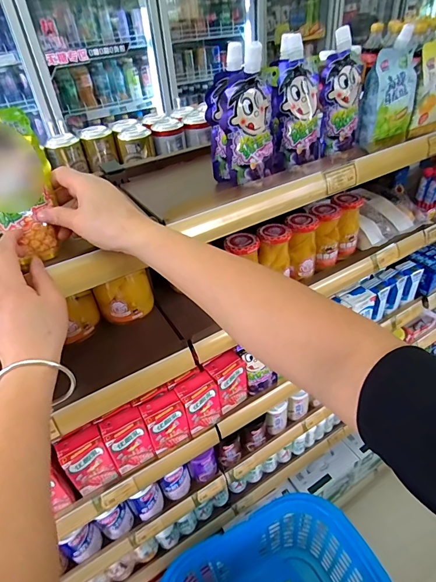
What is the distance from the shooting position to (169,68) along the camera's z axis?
1824 mm

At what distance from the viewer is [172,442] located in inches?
24.32

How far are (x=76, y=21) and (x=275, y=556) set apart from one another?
86.99 inches

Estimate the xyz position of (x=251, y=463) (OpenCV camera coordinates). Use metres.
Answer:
(0.077, 0.396, 0.804)

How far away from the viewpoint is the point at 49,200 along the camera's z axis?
38.6 centimetres

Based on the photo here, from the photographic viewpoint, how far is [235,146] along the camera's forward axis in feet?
1.504

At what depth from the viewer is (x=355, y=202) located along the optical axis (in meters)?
0.648

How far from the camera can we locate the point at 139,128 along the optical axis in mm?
683

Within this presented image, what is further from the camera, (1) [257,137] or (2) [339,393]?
(1) [257,137]

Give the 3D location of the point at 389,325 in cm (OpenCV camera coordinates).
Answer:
(40.9, 8.3, 83.8)

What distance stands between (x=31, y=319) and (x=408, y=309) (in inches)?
32.23

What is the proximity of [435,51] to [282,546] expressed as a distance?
3.486 feet

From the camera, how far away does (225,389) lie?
645 mm

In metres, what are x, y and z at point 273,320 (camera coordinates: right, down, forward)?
(0.048, 0.026, 0.305)

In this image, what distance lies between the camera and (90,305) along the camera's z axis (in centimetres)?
61.2

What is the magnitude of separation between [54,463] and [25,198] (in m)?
0.401

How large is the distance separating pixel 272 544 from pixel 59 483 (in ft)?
1.997

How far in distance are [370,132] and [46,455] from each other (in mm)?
600

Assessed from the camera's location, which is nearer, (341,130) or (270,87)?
(270,87)

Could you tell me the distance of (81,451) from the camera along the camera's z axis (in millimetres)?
536

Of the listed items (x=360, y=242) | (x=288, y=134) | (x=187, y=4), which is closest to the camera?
(x=288, y=134)

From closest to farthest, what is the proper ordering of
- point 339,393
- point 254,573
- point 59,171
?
point 339,393
point 59,171
point 254,573

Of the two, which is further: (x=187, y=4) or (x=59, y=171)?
(x=187, y=4)
